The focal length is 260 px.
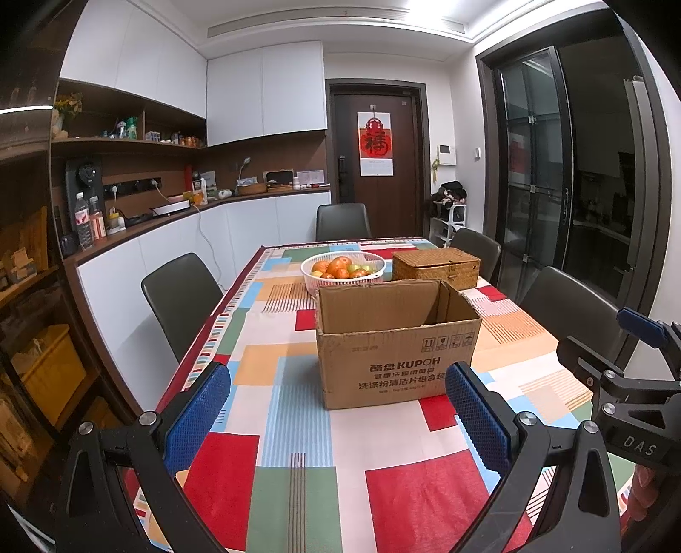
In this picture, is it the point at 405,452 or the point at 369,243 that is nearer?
the point at 405,452

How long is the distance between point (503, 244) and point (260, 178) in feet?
7.194

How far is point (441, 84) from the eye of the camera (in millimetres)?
1853

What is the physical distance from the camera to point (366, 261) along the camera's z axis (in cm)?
87.3

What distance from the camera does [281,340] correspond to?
1.853 feet

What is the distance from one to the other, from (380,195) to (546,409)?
2.478 meters

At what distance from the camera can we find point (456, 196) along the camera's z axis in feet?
6.985

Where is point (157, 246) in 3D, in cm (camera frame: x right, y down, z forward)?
(-89.5, -21.5, 106.3)

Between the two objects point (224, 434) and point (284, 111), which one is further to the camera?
point (284, 111)

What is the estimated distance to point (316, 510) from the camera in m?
0.228

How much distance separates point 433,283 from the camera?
45.5 cm

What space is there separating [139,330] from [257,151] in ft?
6.078

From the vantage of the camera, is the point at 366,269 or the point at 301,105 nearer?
the point at 366,269

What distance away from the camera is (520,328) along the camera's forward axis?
52.8 centimetres

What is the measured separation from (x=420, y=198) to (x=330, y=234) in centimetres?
119.7

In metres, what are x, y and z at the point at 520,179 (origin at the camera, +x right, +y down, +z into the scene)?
(1.328, -0.799, 1.432)

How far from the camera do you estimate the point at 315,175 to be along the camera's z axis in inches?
85.41

